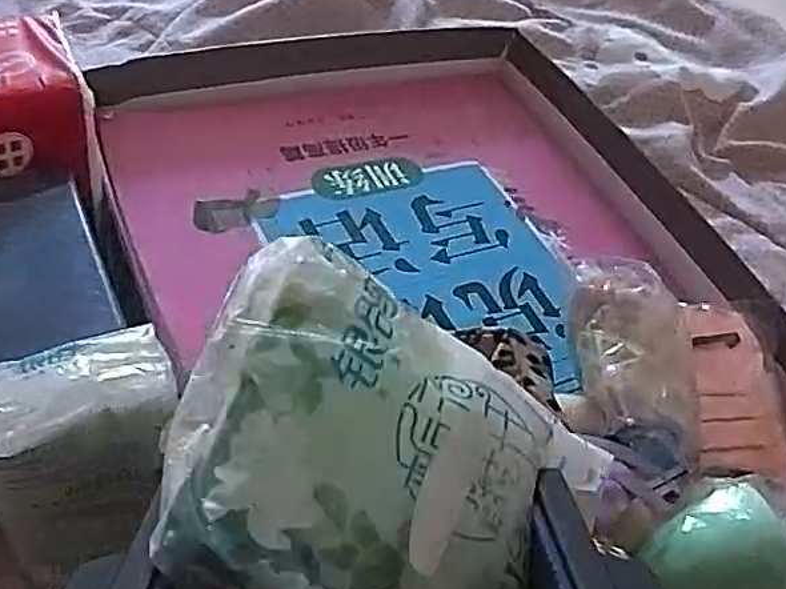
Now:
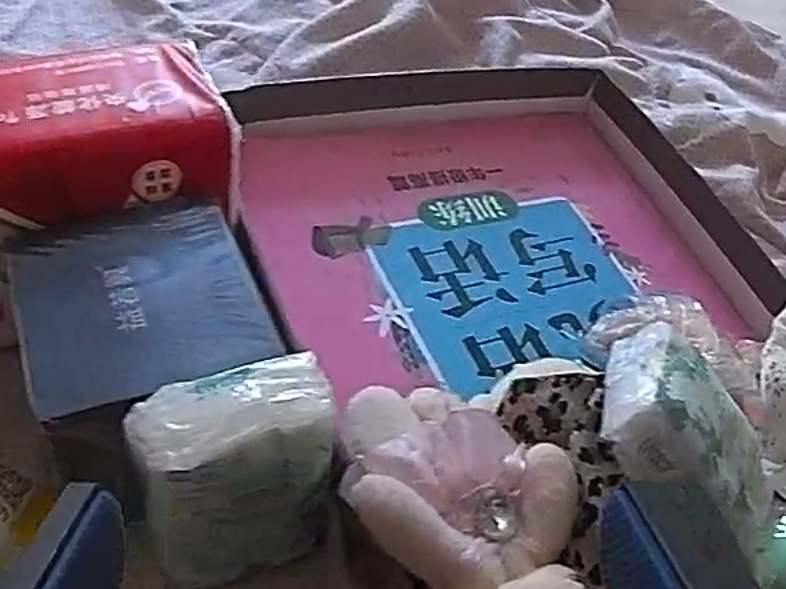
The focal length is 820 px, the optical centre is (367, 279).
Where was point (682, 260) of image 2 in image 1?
[607, 223]
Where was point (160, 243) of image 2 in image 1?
[9, 219]
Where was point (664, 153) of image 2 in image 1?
[587, 114]
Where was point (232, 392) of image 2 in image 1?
[59, 370]
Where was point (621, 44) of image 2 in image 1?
[545, 7]
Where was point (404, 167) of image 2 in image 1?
[299, 137]
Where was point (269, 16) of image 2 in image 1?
out of view
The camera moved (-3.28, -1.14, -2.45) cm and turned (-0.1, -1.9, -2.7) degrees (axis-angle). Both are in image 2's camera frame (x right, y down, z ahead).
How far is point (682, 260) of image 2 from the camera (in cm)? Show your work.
Match in image 1: (607, 223)
Lens distortion: too large to triangulate
Estimated depth ≈ 38.1 cm
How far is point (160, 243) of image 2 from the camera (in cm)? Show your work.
Match in image 1: (9, 219)
Lens distortion: too large to triangulate
Estimated depth ≈ 25.3 cm
